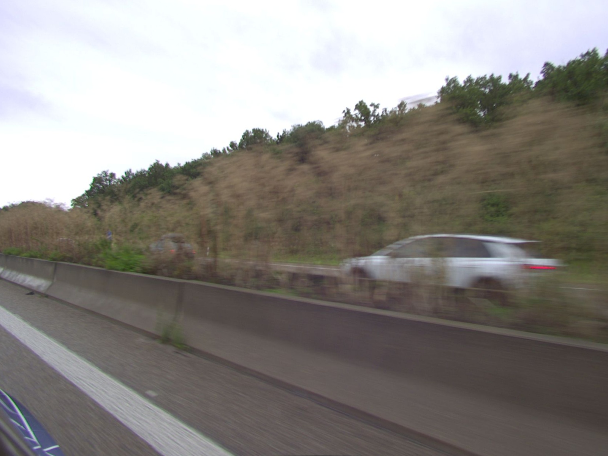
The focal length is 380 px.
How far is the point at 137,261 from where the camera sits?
722cm

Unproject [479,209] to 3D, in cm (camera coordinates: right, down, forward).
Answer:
(147, -15, 311)

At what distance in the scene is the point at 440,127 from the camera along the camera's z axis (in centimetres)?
322

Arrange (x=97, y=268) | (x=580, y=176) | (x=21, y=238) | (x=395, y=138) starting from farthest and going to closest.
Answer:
(x=21, y=238) → (x=97, y=268) → (x=395, y=138) → (x=580, y=176)

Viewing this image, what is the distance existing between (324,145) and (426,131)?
134 cm

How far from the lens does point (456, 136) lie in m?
3.25

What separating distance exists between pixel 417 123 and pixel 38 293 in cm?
1024

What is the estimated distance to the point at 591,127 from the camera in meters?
2.37

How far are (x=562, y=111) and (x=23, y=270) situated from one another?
13.7 m

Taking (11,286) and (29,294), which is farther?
(11,286)

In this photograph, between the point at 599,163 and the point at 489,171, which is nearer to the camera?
the point at 599,163

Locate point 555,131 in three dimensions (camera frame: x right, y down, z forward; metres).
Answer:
(1.70, -0.63, 2.47)

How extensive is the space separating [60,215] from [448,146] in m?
12.6

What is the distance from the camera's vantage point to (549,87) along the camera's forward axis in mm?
2831

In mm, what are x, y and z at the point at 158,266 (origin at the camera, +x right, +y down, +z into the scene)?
(-2660, 693, 7098)

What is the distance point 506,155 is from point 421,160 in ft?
2.79

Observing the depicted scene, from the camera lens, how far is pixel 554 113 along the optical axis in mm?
2697

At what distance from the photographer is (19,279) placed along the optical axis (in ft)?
38.2

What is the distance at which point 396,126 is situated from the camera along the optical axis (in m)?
3.25

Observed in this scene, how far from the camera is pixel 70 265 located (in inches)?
350

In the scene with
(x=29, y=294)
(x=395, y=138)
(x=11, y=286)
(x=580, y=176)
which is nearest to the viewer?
(x=580, y=176)

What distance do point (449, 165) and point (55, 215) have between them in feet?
41.7

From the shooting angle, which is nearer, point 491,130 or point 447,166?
point 491,130
